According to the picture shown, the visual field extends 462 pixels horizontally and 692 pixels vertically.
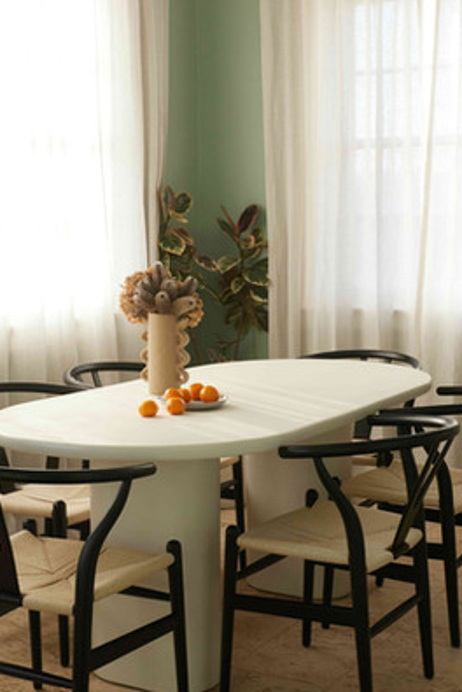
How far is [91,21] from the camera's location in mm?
4877

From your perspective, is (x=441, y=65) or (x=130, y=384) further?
(x=441, y=65)

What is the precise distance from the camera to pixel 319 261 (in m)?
5.47

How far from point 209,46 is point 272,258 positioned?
3.88 ft

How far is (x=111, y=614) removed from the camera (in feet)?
10.8

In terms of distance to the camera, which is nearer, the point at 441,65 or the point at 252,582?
the point at 252,582

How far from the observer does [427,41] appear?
516cm

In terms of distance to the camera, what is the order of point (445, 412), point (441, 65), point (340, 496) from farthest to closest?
point (441, 65) > point (445, 412) > point (340, 496)

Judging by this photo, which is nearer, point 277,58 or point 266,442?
point 266,442

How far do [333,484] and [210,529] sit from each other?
50 centimetres

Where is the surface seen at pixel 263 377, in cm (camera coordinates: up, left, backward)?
(-11, -12, -401)

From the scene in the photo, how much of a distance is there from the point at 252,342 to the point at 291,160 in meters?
0.99

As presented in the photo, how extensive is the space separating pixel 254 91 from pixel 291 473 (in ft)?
8.11

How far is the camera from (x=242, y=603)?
10.4 ft

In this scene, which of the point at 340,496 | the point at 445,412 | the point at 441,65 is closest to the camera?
the point at 340,496

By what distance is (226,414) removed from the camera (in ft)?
11.0

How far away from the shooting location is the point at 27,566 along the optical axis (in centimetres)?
296

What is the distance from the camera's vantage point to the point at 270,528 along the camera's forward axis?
128 inches

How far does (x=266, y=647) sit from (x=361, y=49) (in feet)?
9.67

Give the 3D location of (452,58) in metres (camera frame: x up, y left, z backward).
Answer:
(1.31, -1.01, -5.07)

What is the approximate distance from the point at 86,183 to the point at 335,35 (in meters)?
1.45

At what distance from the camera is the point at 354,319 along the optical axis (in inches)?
215

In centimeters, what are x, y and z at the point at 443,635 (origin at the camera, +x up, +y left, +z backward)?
(-95, -70, -372)
